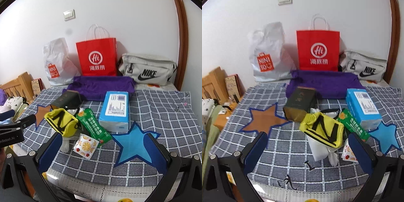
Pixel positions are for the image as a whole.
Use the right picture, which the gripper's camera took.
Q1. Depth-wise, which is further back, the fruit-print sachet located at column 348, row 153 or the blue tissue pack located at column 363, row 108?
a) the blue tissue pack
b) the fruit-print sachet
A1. a

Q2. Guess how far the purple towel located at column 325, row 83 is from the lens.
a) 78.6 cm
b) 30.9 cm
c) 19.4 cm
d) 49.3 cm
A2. d

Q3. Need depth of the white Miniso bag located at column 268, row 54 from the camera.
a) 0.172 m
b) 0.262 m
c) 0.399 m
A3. c

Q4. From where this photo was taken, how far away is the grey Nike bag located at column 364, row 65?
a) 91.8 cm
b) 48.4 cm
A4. b

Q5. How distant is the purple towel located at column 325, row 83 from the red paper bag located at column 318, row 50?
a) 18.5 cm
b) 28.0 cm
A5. a

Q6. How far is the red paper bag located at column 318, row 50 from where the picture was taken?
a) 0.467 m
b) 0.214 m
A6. a

